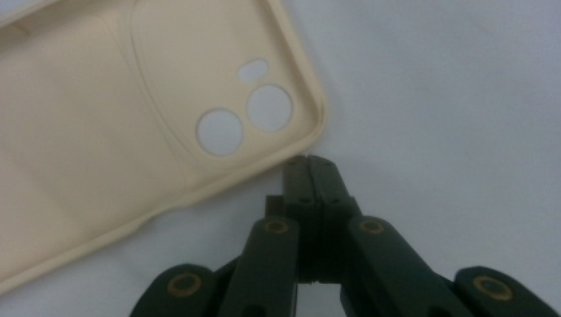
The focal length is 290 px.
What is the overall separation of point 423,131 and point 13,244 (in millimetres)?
169

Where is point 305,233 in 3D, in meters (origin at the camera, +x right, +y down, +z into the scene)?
(0.006, 0.019, 0.073)

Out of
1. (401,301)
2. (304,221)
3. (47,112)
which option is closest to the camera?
(401,301)

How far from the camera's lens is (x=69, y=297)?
0.381 feet

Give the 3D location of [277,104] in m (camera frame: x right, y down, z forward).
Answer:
(-0.001, -0.021, 0.114)

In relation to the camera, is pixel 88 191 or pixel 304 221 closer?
pixel 304 221

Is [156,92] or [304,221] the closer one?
[304,221]

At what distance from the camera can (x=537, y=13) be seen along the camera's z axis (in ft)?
0.382

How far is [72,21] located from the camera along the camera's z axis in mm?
107

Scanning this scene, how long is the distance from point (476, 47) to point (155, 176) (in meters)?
0.138

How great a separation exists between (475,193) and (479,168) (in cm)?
1.1

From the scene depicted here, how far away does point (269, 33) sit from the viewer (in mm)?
111

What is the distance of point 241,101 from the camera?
0.370 ft

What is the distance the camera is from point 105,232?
11.4 cm

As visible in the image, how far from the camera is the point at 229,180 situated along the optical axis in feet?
0.375

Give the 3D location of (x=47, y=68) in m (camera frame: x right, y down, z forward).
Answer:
(-0.088, -0.034, 0.108)

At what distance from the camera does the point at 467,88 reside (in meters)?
0.118

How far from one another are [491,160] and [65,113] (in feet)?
0.561

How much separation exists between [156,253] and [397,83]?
0.390 feet

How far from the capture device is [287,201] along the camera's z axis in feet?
0.242

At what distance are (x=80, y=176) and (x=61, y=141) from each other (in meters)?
0.015

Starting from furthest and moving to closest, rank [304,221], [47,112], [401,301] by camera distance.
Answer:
[47,112] > [304,221] > [401,301]

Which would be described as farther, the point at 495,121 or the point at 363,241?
the point at 495,121
